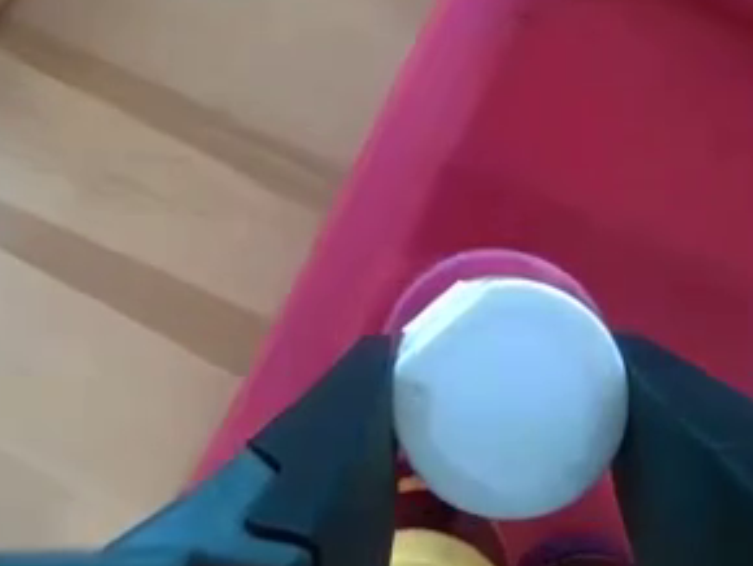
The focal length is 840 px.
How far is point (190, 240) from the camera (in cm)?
20.6
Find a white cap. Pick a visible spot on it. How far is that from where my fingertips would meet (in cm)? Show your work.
Where the fingertips would meet: at (512, 362), depth: about 10.9 cm
White cap: at (510, 385), depth: about 9.4 cm
Ahead = object depth - fingertip depth = 9.4 - 10.9 = -1.5 cm
Right of the fingertips: about -0.2 cm
Down from the fingertips: about 0.0 cm
Straight-line distance = sqrt(ahead^2 + right^2 + down^2) = sqrt((-1.5)^2 + (-0.2)^2 + 0.0^2) = 1.5 cm
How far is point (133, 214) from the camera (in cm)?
20.7
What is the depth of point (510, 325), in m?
0.094
